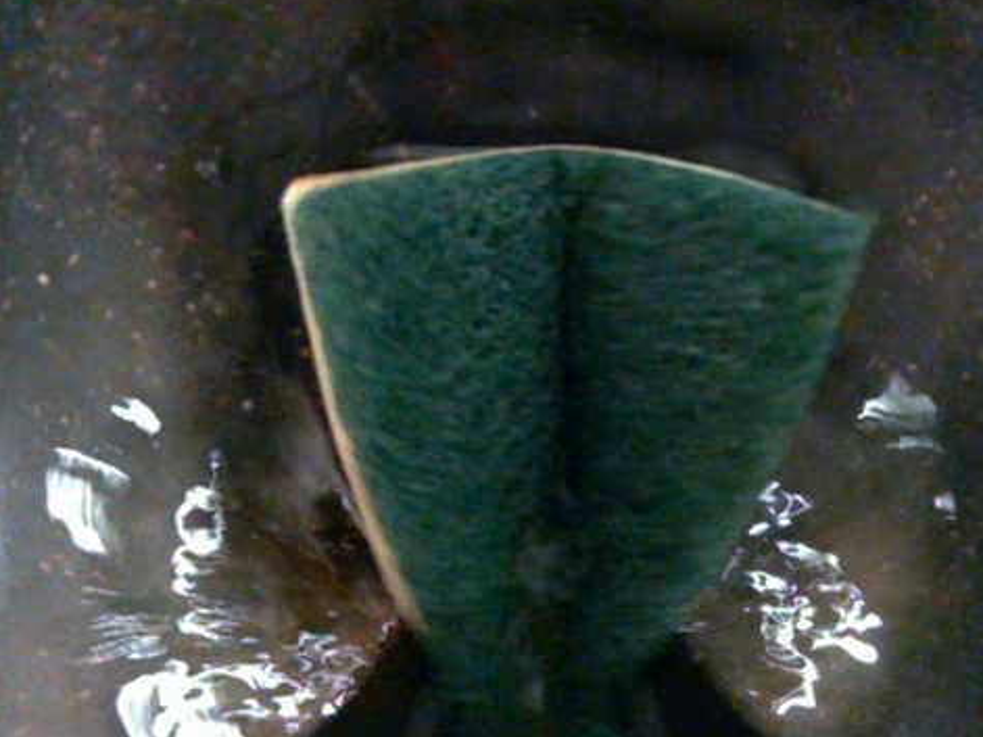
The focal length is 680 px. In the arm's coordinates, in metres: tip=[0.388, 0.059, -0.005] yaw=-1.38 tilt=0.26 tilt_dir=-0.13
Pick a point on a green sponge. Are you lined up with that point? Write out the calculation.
Green sponge: at (564, 385)
Where the gripper would land: (530, 590)
Offset right in the image ≈ 0.004 m
Offset up in the image ≈ 0.032 m
Image right, in the arm's axes = (cos(yaw), sin(yaw)) = (cos(-1.38), sin(-1.38)) = (0.190, -0.982)
Image up, in the arm's axes = (-sin(yaw), cos(yaw)) = (0.982, 0.190)
Move = offset right · image right + offset up · image up = 0.004 · (0.190, -0.982) + 0.032 · (0.982, 0.190) = (0.032, 0.002) m
New position = tip + move = (0.388, 0.059) + (0.032, 0.002) = (0.420, 0.061) m
Length of the move = √(0.032² + 0.002²) = 0.032 m
Lined up (within 0.02 m)? 0.032 ≥ 0.02, so no
